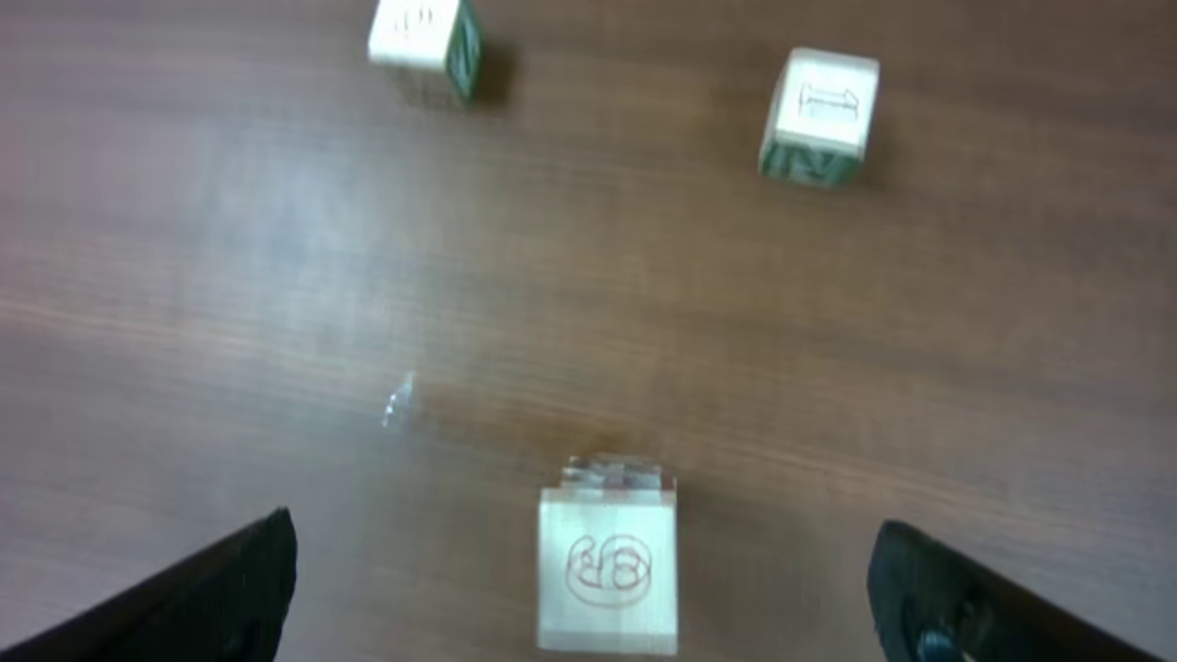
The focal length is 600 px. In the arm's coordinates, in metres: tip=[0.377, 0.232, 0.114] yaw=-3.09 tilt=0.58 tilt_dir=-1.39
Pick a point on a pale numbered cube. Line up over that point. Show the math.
Pale numbered cube: at (607, 526)
Going straight down, the gripper lands at: (595, 515)
Gap right in the picture ~ 0.003 m
Gap up in the picture ~ -0.002 m
Picture right, in the arm's axes = (cos(yaw), sin(yaw)) = (cos(-3.09), sin(-3.09)) = (-0.999, -0.052)
Picture up, in the arm's axes = (-sin(yaw), cos(yaw)) = (0.052, -0.999)
Move = gap right * picture right + gap up * picture up = 0.003 * (-0.999, -0.052) + (-0.002) * (0.052, -0.999) = (-0.003, 0.002) m
New position = tip + move = (0.377, 0.232) + (-0.003, 0.002) = (0.374, 0.234) m
Distance to move = sqrt((-0.003)**2 + 0.002**2) = 0.004 m
Lined up to begin with (within 0.02 m)? 0.004 < 0.02, so yes
